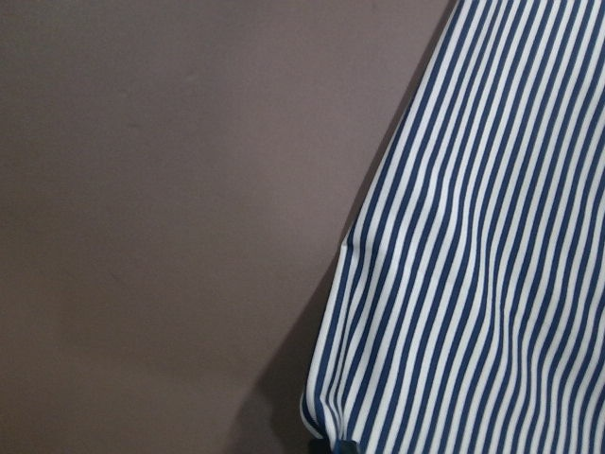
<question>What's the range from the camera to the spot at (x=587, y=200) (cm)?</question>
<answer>20.4cm</answer>
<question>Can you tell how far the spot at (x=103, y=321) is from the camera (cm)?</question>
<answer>18.5cm</answer>
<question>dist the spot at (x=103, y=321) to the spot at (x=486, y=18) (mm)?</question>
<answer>220mm</answer>
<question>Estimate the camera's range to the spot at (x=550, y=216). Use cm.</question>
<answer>20.2cm</answer>
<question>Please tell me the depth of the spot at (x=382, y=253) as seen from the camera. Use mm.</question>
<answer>188mm</answer>
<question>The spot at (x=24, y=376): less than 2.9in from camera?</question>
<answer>no</answer>
